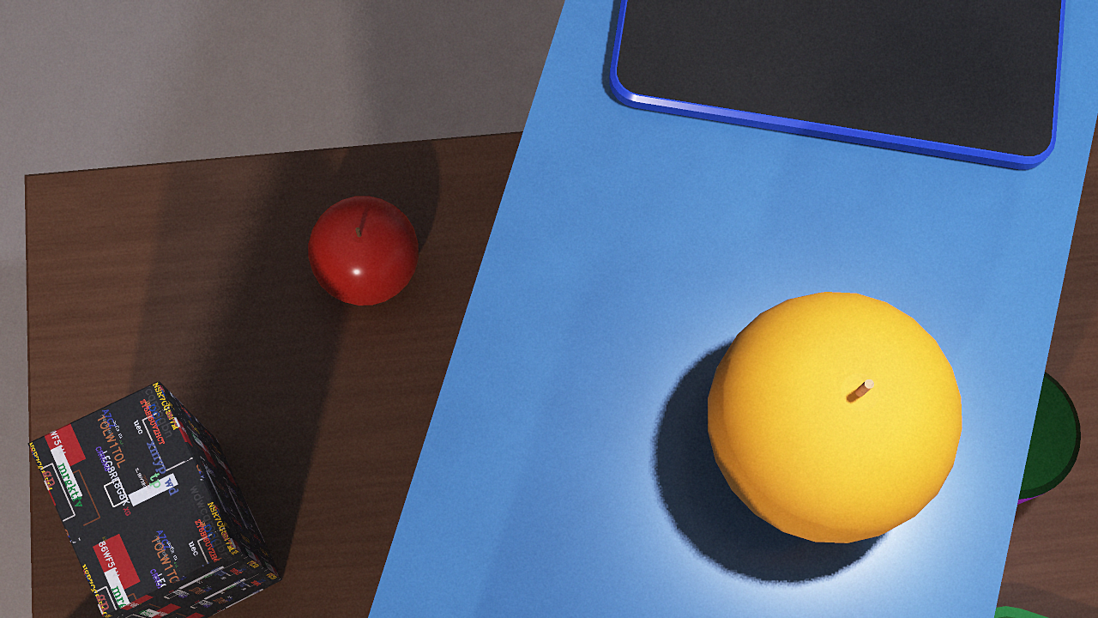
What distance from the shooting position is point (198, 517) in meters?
0.699

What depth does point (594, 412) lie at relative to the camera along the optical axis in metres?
0.461

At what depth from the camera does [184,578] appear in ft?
2.292

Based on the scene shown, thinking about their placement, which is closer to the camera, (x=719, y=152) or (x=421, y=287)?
(x=719, y=152)

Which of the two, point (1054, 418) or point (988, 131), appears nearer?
point (988, 131)

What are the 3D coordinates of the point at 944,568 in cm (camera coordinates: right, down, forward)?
(12.0, 7.9, 45.2)

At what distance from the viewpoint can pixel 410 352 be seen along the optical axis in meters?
0.885

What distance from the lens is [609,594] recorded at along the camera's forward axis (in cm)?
44.6

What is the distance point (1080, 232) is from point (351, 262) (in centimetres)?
44.7

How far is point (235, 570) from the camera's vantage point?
745 millimetres

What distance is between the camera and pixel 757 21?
1.604ft

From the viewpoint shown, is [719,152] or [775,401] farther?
[719,152]

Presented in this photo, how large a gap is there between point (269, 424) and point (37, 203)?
199mm

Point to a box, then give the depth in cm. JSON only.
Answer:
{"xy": [153, 510], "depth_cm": 69.9}

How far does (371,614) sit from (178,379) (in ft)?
1.531

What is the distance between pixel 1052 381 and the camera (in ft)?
2.565

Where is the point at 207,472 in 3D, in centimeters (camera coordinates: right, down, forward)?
(-16.7, 8.0, 73.0)

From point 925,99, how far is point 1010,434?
0.364 ft
